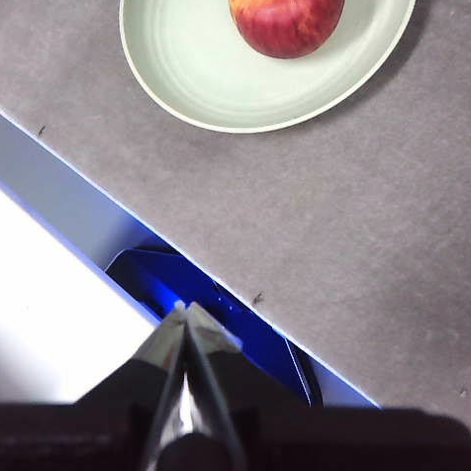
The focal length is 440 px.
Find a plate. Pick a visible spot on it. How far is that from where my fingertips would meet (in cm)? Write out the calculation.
Where the fingertips would meet: at (186, 318), depth ≈ 13.4 cm
Plate: at (189, 55), depth ≈ 33.7 cm
Forward = object depth - fingertip depth = 33.7 - 13.4 = 20.3 cm
Right of the fingertips ≈ 0.2 cm
Down from the fingertips ≈ -15.9 cm
Straight-line distance = √(forward² + right² + down²) = √(20.3² + 0.2² + (-15.9)²) = 25.8 cm
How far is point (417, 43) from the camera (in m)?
0.291
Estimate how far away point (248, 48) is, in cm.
32.3
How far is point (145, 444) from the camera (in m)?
0.072
